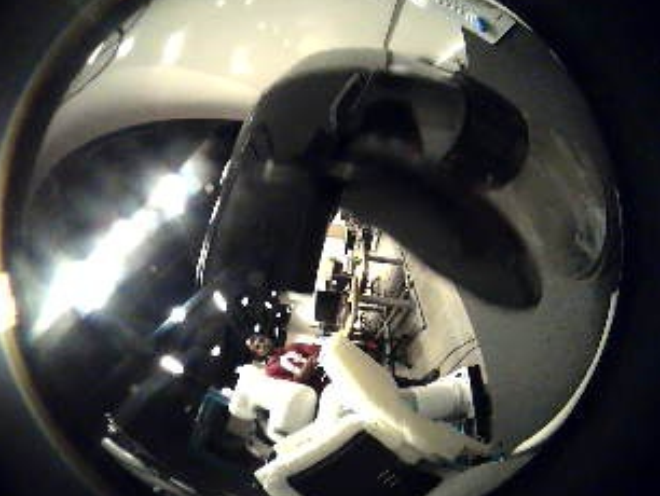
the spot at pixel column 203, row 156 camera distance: 2.461 m
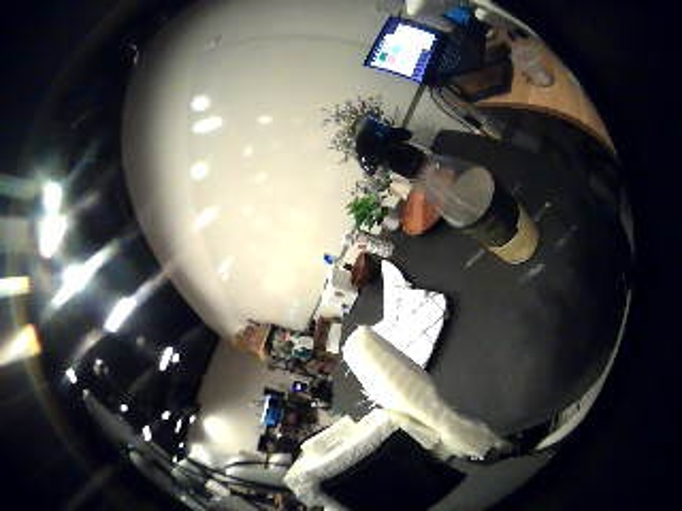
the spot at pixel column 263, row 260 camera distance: 1.315 m
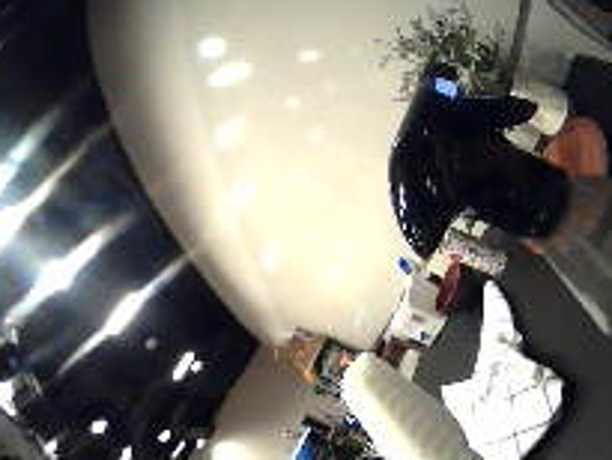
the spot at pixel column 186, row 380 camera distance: 3.742 m
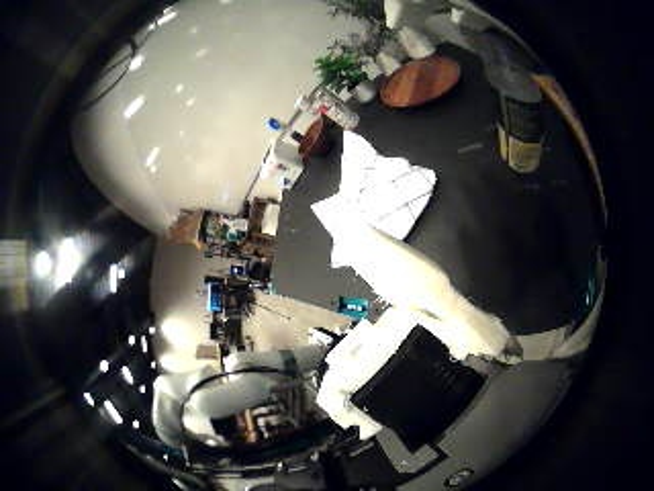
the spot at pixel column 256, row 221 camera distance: 1.446 m
